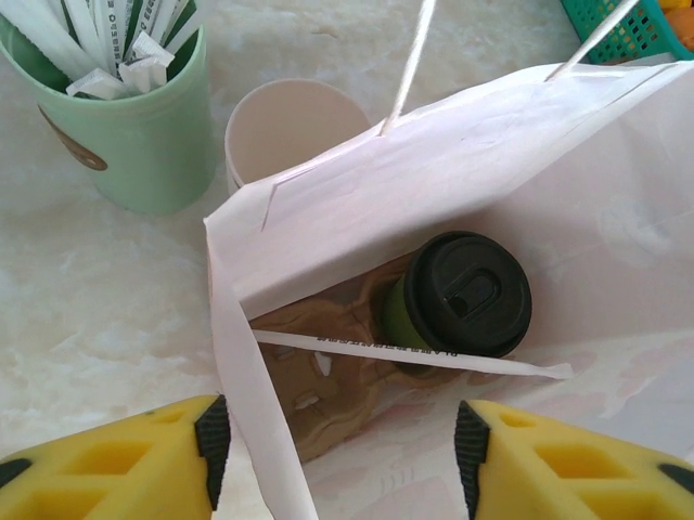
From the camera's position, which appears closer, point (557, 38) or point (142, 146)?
point (142, 146)

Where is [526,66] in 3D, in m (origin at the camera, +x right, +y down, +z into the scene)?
(0.225, -0.238, 0.510)

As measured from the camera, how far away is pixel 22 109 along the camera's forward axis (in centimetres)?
35.8

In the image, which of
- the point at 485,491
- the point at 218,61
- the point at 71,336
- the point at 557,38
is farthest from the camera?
the point at 557,38

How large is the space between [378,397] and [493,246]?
0.155 m

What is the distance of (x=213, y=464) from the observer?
8.5cm

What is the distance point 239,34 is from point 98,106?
0.260m

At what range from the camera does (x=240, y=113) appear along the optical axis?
9.24 inches

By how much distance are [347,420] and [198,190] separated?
22.7 centimetres

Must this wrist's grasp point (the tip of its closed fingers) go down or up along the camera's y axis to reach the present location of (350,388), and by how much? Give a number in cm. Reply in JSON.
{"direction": "down", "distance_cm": 6.6}

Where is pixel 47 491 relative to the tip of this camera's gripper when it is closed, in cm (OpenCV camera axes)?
(-4.1, -0.3, -3.5)

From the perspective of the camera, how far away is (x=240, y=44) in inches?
16.70

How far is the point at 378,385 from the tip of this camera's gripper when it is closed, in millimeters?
266

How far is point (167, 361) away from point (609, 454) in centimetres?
32.5

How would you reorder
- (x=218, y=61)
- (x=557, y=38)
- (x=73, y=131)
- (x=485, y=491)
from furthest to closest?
(x=557, y=38) → (x=218, y=61) → (x=73, y=131) → (x=485, y=491)

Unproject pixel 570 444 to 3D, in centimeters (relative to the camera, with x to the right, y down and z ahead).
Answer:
(3.9, 3.1, 7.1)

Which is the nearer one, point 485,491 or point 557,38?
point 485,491

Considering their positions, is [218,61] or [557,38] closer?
[218,61]

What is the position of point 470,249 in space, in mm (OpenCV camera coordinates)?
(84, -9, 276)

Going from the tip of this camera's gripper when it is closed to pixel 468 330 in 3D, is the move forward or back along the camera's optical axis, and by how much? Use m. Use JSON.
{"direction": "forward", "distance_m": 0.167}

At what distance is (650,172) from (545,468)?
0.641 ft

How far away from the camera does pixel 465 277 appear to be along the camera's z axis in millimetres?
271

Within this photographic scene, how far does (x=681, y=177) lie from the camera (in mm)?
189

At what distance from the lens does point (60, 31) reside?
237 millimetres

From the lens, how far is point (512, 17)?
52.5cm

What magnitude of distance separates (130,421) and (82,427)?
29.2cm

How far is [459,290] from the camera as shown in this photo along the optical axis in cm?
26.9
